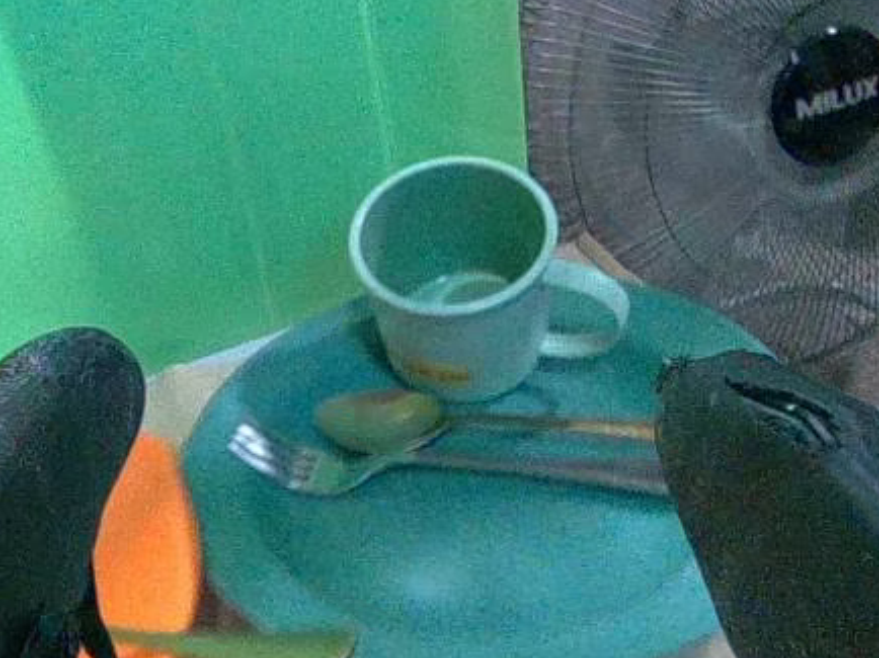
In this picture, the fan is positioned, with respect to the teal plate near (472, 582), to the right.
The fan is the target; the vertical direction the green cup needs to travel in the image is up.
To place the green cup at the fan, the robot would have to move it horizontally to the right in the image.
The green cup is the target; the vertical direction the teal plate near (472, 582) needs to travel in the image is up.
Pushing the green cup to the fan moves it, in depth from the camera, farther
